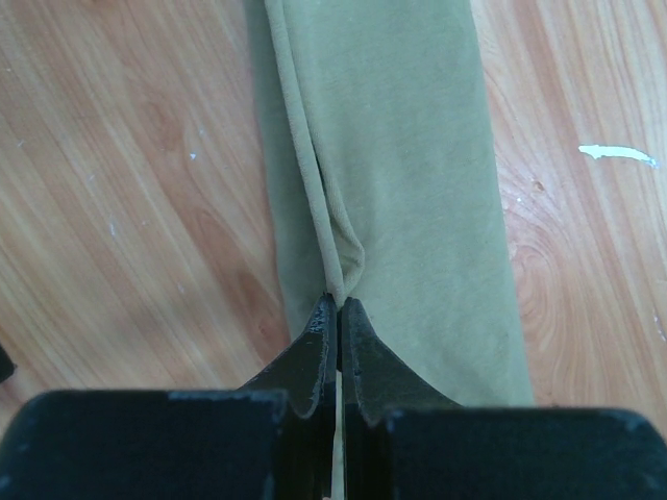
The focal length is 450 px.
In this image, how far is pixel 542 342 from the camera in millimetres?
186

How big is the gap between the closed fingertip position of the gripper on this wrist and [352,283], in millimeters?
20

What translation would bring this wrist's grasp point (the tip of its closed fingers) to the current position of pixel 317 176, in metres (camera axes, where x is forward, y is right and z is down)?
(0.014, -0.008, -0.045)

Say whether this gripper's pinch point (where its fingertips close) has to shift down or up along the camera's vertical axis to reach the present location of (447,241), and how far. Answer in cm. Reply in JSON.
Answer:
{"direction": "up", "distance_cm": 2.2}

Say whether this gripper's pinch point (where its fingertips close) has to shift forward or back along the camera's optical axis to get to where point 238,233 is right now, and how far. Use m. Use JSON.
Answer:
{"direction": "forward", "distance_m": 0.021}

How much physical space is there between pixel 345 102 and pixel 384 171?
2.8 centimetres

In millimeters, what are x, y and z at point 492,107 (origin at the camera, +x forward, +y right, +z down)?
(167, 60, -53)

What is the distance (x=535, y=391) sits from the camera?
190 millimetres

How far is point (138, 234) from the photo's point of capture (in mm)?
168

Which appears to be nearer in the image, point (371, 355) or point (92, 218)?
point (371, 355)

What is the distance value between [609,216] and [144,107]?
182 millimetres

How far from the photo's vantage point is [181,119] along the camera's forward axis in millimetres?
162

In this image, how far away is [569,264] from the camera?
0.592 ft

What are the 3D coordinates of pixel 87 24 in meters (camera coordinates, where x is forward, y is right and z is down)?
(0.155, -0.084, -0.077)

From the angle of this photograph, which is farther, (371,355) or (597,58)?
(597,58)

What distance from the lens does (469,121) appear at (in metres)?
0.165

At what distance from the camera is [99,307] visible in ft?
0.566

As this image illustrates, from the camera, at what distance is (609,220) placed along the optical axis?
7.00 inches

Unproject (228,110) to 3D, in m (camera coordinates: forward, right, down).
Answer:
(0.162, -0.037, -0.050)

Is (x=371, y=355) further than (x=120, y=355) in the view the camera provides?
No

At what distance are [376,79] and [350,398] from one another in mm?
124

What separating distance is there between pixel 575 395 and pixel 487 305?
0.062 m

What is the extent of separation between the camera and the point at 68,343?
6.86 inches

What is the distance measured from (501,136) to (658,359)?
0.399ft
